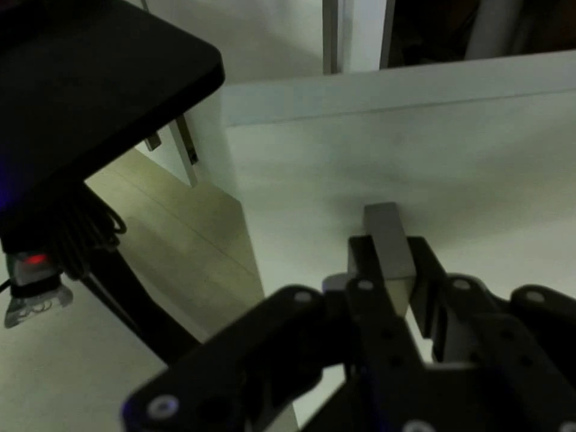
1. How far from the camera would you say pixel <448, 123> is?
A. 5in
B. 11in
A. 5in
2. How far from the camera would you say pixel <375, 199> is?
A. 9in
B. 6in
C. 14in
D. 4in
B. 6in
3. How far from the camera would you say pixel <209, 191> is?
A. 48in
B. 96in
A. 48in
